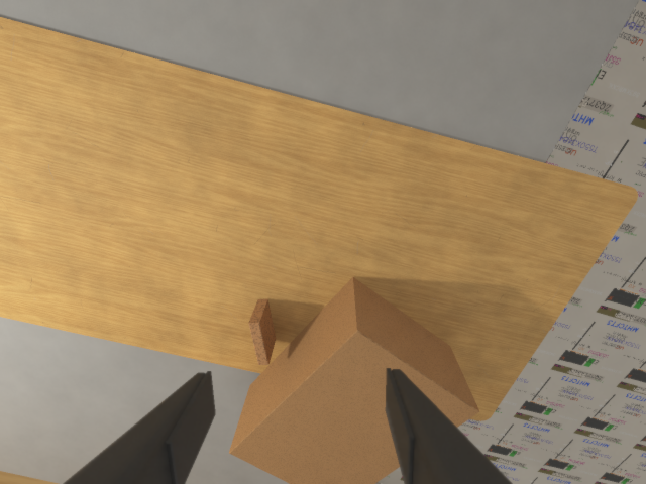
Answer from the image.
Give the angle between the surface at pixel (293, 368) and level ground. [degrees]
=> 90°.
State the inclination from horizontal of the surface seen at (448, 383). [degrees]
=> 89°.
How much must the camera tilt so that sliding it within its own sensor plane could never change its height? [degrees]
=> 24°.
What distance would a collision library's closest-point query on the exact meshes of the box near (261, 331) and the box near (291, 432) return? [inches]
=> 0.7 inches.
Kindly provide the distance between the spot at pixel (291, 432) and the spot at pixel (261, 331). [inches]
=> 3.9 inches.
